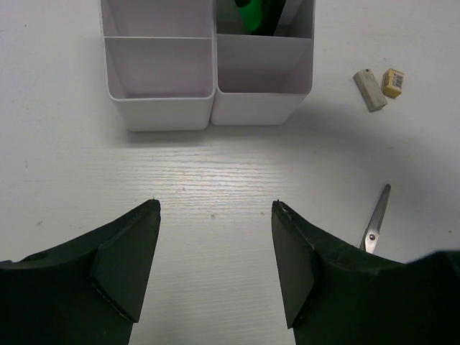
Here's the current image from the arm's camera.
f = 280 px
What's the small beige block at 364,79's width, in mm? 24 mm wide.
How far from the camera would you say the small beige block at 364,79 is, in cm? The depth is 36.2 cm.
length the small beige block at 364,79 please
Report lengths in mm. Somewhere around 57 mm.
